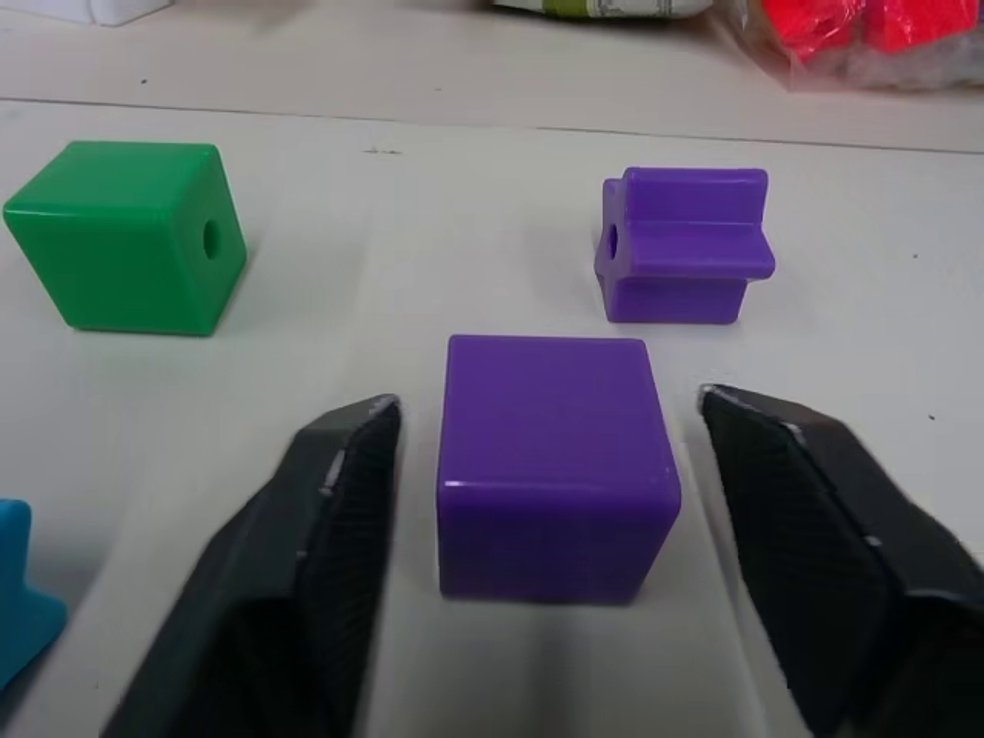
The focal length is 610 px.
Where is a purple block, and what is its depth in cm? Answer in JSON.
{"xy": [554, 463], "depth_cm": 7.7}
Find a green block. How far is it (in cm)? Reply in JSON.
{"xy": [131, 231], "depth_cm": 11.0}
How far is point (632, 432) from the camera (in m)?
0.081
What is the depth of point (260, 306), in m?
0.137
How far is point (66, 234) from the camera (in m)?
0.109
